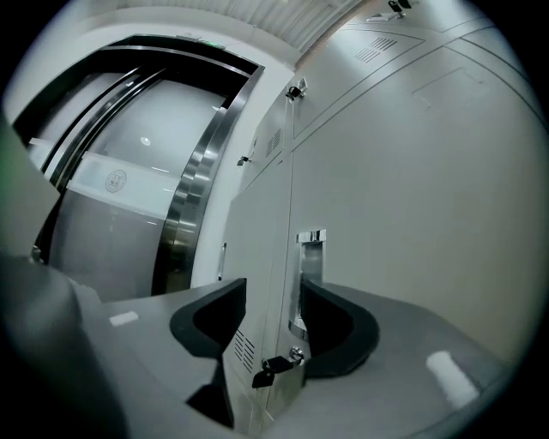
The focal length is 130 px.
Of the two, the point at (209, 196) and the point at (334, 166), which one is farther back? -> The point at (209, 196)
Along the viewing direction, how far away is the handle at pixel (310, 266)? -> 11.8 cm
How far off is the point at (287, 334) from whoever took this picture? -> 11.0 cm
